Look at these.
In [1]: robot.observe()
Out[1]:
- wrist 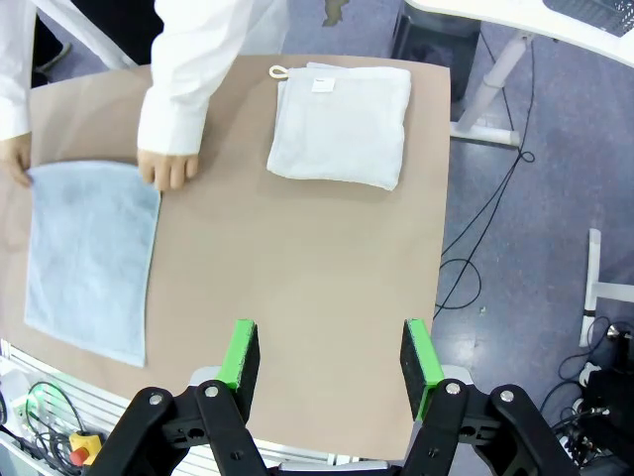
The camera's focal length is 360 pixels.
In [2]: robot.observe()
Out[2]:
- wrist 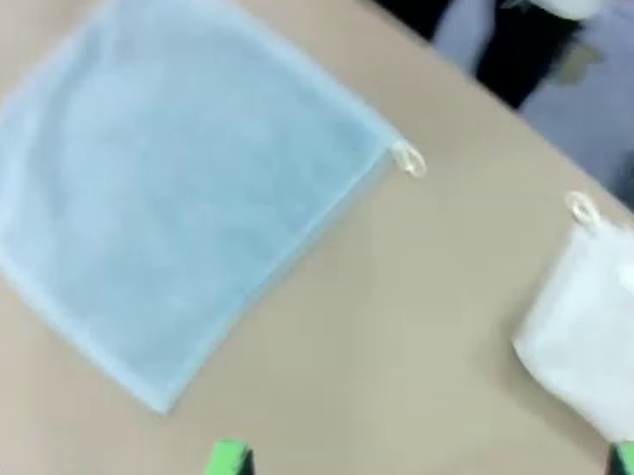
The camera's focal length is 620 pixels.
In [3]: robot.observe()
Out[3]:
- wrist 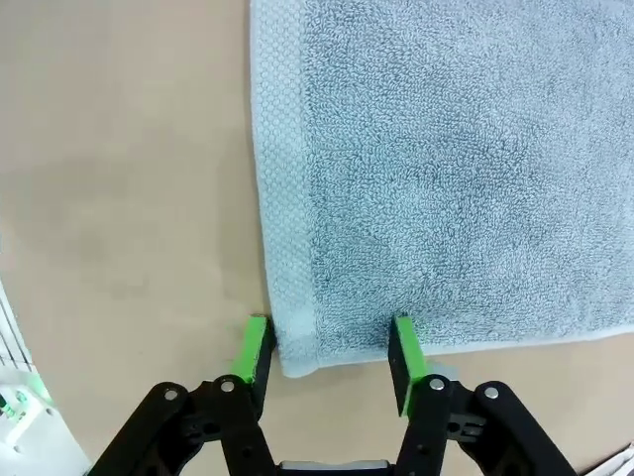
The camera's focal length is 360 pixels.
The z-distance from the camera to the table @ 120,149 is 12.0 centimeters.
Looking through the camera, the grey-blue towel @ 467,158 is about 12.7 centimeters away.
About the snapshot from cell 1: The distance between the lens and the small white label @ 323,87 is 48.6 centimeters.
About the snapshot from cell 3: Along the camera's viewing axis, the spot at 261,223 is 13.4 centimeters out.
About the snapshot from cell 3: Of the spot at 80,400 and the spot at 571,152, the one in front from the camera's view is the spot at 571,152.
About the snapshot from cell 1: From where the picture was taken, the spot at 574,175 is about 126.8 centimeters away.
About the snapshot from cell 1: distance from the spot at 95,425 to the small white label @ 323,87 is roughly 90.3 centimeters
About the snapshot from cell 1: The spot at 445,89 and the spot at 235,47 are 30.9 centimeters apart.
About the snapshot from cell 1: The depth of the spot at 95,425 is 69.0 centimeters.
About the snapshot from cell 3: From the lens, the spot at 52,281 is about 14.0 centimeters away.
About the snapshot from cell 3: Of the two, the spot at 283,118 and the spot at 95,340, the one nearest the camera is the spot at 283,118.
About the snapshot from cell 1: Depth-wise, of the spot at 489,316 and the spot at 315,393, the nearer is the spot at 315,393.
